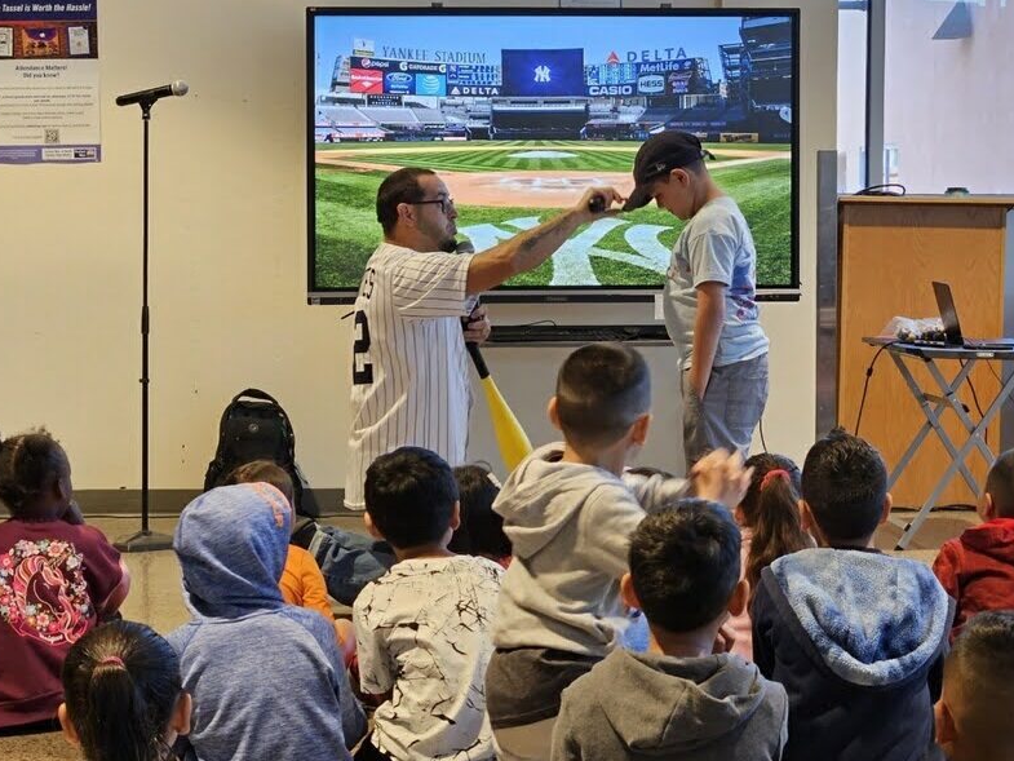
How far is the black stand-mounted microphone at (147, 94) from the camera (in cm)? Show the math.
Edges: (116, 105), (188, 86)
True size across the view ≈ 27.8 cm
Size in pixels = √((188 - 116)² + (105 - 86)²) = 74 px
Focal length ≈ 1390 px
Depth = focal length · true size / size in pixels = 1390 · 27.8 / 74 = 522.2 cm
